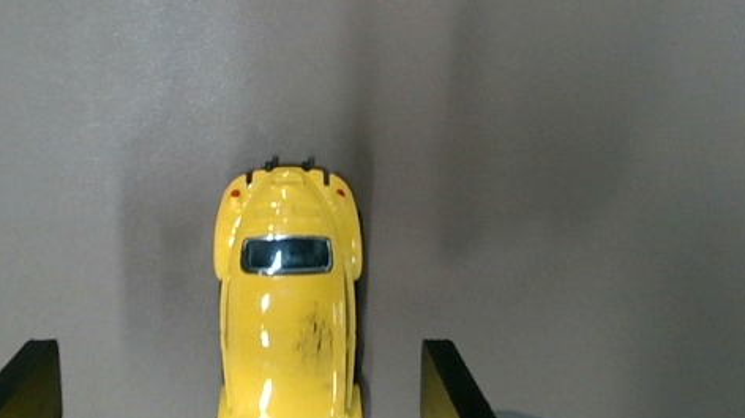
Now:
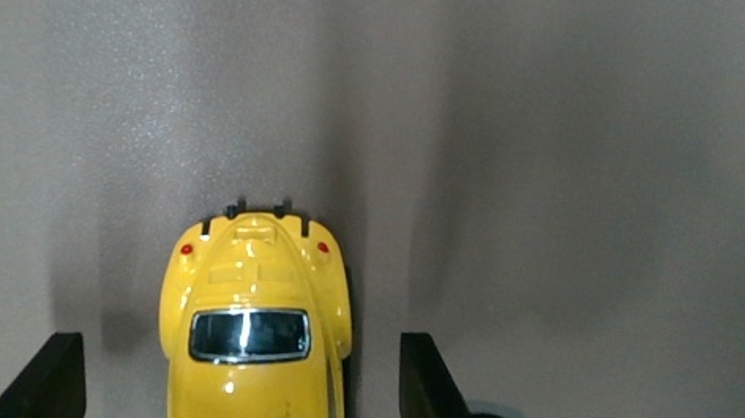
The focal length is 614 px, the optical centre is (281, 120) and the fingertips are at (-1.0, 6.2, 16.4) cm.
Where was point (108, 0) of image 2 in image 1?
out of view
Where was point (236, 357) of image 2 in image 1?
[274, 269]
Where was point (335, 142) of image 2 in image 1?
[351, 114]
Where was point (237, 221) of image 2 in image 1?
[273, 173]
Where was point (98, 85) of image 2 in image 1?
[163, 66]
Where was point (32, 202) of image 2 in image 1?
[108, 158]
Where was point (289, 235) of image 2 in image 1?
[314, 184]
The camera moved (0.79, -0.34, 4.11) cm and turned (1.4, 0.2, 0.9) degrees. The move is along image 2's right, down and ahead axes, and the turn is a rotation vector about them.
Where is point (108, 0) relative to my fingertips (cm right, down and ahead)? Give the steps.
Same point in image 1: out of view, so can't triangulate
Depth ~ 15.6 cm
Right of the camera = (x - centre x) * depth / focal length = (108 - 281) * 15.6 / 614 = -4.4 cm
Down from the camera = (y - centre y) * depth / focal length = (0 - 120) * 15.6 / 614 = -3.0 cm
From the fingertips = (right, down, depth) - fingertips = (-4.4, -3.0, 15.6) - (-1.0, 6.2, 16.4) = (-3.4, -9.2, -0.8) cm
Between the fingers? no
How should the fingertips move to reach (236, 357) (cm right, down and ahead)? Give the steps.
Same point in image 1: (274, 269)
Lens distortion: small
Without the rotation = (274, 269) rotated by (-1.4, -0.2, -0.9) degrees = (274, 285)
Disparity in y = 285 - 357 = -72 px
Pixels from centre = 285 - 120 = 165 px
Depth = (focal length * move down - pixels from centre * move ahead) / disparity = (614 * (-0.34) - 165 * 4.11) / (-72) = (-208.76 - 678.15) / (-72) = -886.91 / (-72) = 12.3 cm
Right of the camera = (x - centre x) * depth / focal length = (236 - 281) * 12.3 / 614 = -0.9 cm
Down from the camera = (y - centre y) * depth / focal length = (357 - 120) * 12.3 / 614 = 4.7 cm
From the fingertips = (right, down, depth) - fingertips = (-0.9, 4.7, 12.3) - (-1.0, 6.2, 16.4) = (0.1, -1.5, -4.1) cm
Between the fingers? maybe
